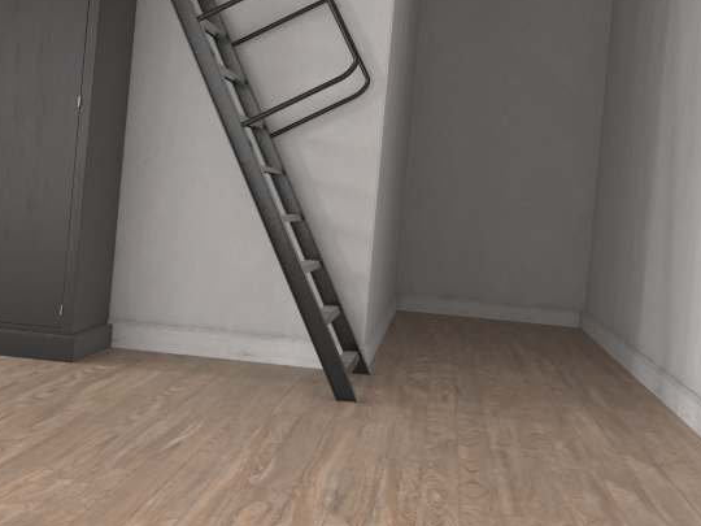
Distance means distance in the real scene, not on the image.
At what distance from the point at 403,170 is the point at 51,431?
509 cm

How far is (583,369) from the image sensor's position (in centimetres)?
666

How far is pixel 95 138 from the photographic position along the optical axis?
5.33 m

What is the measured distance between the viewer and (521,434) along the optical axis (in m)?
4.53

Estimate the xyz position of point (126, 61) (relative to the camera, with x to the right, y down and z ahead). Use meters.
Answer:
(-1.12, -1.01, 5.71)

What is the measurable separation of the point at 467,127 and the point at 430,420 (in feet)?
16.1

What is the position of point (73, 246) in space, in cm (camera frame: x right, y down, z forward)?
(-127, -8, 525)

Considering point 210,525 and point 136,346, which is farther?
point 136,346

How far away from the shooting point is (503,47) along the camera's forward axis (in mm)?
9165

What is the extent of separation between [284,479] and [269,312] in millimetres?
2372

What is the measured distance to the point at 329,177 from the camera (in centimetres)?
575

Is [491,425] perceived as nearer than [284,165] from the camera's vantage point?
Yes

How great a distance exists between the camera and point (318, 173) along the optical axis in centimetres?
575

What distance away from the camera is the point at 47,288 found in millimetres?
5271

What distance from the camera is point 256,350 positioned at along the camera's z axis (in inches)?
228

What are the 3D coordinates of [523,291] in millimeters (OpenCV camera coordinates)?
(1384, 225, 9246)

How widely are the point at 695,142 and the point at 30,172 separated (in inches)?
124

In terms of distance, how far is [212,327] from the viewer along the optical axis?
5.84 meters

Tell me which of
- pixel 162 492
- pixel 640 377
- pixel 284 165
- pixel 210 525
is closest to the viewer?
pixel 210 525

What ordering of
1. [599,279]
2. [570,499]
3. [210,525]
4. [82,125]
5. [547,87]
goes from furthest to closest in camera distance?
1. [547,87]
2. [599,279]
3. [82,125]
4. [570,499]
5. [210,525]

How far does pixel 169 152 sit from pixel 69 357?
119 cm

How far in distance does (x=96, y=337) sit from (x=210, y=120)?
122 centimetres
